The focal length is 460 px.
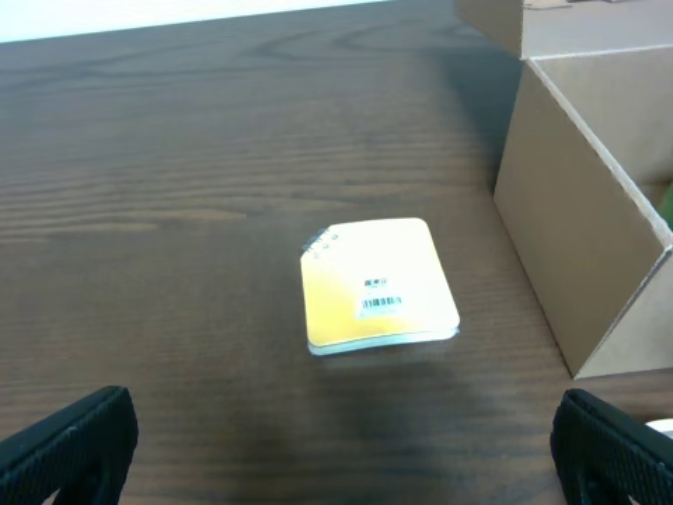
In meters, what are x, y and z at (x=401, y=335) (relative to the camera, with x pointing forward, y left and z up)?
(0.236, -0.034, -0.043)

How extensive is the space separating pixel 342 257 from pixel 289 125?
0.172 m

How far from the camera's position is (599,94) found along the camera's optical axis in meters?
0.259

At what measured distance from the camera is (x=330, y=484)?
7.91 inches

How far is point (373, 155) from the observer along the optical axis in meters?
0.353

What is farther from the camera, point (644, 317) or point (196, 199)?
point (196, 199)

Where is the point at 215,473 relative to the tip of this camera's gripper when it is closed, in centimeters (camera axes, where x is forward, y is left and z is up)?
(11.1, 5.5, -6.7)

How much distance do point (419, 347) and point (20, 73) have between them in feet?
1.660

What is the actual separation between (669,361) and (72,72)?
56.2 centimetres

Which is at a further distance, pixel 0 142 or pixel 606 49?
pixel 0 142

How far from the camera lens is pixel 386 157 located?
1.147 ft

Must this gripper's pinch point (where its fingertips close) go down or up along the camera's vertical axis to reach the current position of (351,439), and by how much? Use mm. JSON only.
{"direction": "down", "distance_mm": 54}

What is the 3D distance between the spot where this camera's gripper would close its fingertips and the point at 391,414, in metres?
0.135

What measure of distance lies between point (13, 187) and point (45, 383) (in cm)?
19.1

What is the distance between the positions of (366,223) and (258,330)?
0.293ft

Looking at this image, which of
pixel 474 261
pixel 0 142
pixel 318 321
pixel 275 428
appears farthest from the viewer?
pixel 0 142

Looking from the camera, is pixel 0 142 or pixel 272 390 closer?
pixel 272 390

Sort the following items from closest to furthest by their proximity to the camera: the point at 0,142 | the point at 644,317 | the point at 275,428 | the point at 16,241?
the point at 644,317, the point at 275,428, the point at 16,241, the point at 0,142

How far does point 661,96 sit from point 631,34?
43 mm

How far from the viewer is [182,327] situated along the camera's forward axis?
0.260m

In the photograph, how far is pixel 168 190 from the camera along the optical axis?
1.117ft

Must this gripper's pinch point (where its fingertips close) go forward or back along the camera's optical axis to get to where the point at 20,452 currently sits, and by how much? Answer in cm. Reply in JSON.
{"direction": "back", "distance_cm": 3.0}

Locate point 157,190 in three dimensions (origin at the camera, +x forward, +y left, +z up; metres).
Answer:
(0.341, 0.134, 0.047)

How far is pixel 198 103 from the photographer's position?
418 millimetres

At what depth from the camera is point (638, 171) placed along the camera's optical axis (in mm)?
307

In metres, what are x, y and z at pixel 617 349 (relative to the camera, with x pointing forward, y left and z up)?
(0.205, -0.128, -0.044)

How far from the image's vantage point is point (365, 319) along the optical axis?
0.784 feet
